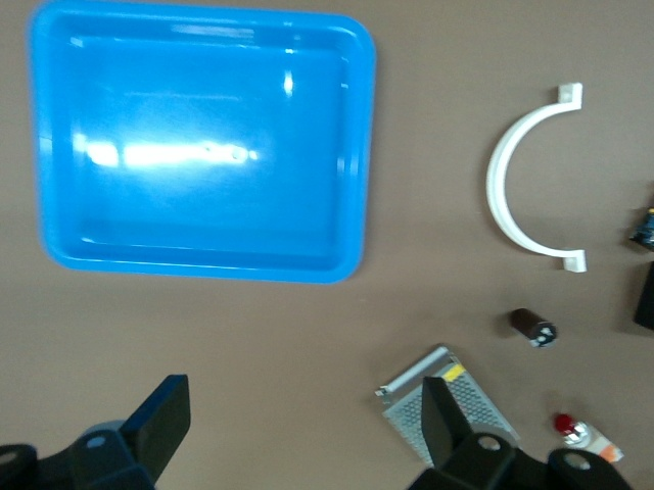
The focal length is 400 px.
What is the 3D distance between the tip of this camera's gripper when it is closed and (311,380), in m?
0.318

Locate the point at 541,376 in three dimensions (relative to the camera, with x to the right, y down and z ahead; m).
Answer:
(0.253, 0.152, 0.472)

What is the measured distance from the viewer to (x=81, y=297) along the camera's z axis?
44.8 cm

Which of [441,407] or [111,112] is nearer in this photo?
[441,407]

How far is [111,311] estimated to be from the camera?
0.451 meters

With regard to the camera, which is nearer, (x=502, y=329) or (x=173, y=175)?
(x=173, y=175)

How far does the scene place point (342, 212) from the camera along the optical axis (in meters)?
0.422

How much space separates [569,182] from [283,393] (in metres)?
0.406

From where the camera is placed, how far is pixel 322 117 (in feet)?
1.375

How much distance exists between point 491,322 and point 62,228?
0.485 m

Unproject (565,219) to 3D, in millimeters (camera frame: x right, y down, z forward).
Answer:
(264, -33, 442)

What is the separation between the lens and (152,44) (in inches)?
15.94

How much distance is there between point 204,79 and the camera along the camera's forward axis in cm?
41.1

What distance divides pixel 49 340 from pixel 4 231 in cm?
13.2

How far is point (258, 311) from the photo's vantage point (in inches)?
17.85

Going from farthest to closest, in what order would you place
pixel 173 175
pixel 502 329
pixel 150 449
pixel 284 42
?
pixel 502 329 > pixel 173 175 > pixel 284 42 > pixel 150 449

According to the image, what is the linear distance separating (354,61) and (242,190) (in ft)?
0.575

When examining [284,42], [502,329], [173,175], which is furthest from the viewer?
[502,329]

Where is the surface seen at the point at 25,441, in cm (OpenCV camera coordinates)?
(-36.8, 23.2, 47.5)

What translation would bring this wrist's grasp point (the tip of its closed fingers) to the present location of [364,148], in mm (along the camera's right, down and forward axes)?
(45, -164, 235)

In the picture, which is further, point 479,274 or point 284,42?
point 479,274

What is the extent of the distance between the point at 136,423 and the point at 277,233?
0.329 meters

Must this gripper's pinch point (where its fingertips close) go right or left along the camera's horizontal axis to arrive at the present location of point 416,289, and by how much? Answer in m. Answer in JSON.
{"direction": "right", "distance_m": 0.109}

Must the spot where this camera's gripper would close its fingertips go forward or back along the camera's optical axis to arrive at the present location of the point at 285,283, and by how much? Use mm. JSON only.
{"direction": "forward", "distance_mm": 284}

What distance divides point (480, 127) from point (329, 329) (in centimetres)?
27.9

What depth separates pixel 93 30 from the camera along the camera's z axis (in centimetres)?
39.4

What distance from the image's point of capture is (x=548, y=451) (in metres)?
0.488
